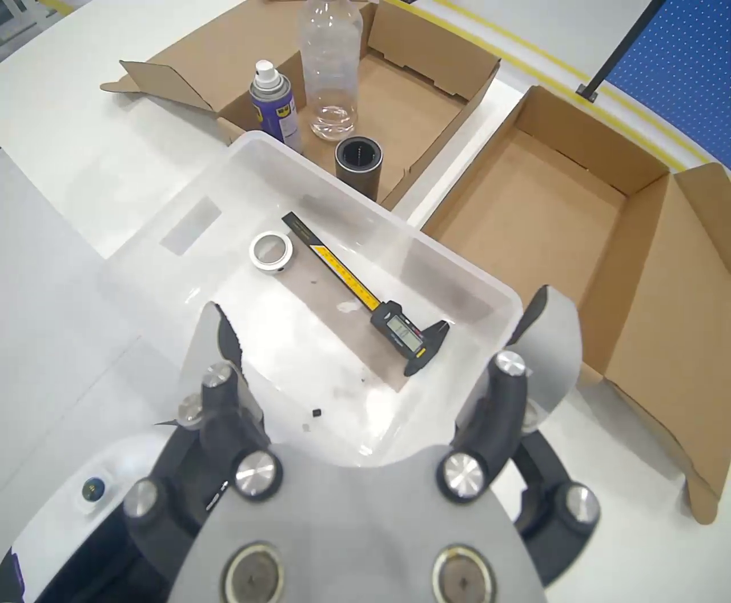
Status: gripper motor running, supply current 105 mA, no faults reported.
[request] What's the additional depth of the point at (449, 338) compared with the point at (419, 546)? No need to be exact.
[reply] approx. 256 mm
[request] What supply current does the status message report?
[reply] 105 mA
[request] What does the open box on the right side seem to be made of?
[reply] It seems to be made of brown cardboard.
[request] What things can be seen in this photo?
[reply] There is a plastic bin with a digital caliper and a round white-rimmed item in it, two cardboard boxes, a spray can, a clear bottle, a dark cylinder and a gripper.
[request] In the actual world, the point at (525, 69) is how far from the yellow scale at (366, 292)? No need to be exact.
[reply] approx. 2248 mm
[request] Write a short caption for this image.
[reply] A robotic gripper hovers over a bin on a white table with open boxes behind it.
